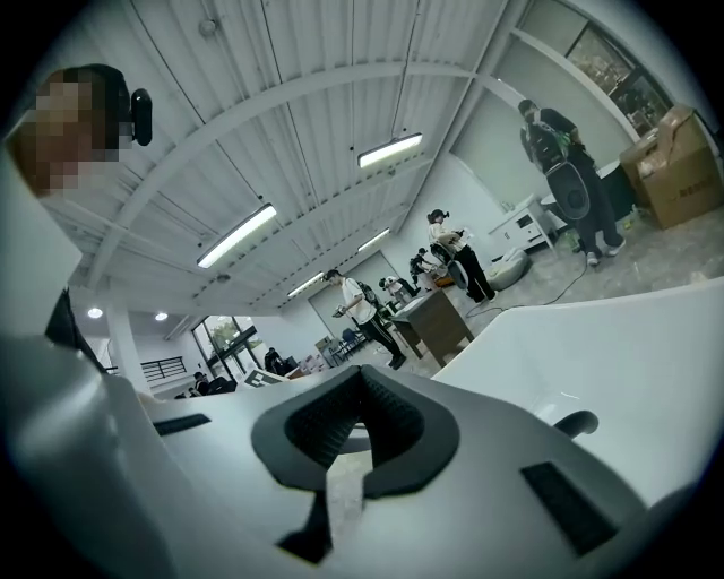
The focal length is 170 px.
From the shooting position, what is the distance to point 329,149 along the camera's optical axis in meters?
1.834

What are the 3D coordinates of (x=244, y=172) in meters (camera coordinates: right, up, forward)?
(-1.261, 1.178, 1.395)

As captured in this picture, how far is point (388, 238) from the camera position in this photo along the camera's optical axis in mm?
4867

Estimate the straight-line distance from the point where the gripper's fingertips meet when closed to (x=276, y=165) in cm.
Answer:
226.7

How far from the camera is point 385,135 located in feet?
6.813

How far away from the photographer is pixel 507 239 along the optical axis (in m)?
2.448

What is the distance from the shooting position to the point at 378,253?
4.841 metres

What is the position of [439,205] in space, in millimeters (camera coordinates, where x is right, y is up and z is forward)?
(1899, 2010, 3933)

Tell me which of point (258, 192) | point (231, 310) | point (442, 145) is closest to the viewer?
point (258, 192)

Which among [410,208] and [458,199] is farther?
[410,208]

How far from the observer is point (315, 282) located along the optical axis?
460.4 cm

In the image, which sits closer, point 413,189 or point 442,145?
point 442,145

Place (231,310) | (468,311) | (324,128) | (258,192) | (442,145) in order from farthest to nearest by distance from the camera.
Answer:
(231,310) → (442,145) → (468,311) → (258,192) → (324,128)

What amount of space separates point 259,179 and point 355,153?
1.389 metres

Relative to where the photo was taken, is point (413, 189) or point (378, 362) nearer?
point (378, 362)

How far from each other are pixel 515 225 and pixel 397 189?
2685 millimetres

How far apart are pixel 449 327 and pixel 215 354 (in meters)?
6.147

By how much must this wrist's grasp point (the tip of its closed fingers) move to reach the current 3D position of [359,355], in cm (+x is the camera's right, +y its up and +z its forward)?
(-13.6, -178.1, 408.3)

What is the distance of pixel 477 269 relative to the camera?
212.6cm

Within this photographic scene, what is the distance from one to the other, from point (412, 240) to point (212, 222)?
517.9cm

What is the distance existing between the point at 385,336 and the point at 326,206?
230.0cm

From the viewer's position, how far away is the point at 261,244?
252.7 cm

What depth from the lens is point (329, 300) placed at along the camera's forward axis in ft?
15.039

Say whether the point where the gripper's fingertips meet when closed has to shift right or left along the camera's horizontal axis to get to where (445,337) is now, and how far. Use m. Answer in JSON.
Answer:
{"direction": "right", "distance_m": 0.769}

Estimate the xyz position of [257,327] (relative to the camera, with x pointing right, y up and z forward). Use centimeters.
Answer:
(-308.6, -124.4, 437.7)

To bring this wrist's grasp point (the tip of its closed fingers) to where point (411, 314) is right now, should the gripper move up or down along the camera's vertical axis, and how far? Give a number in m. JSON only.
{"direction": "down", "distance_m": 0.228}

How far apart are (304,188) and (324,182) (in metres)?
0.321
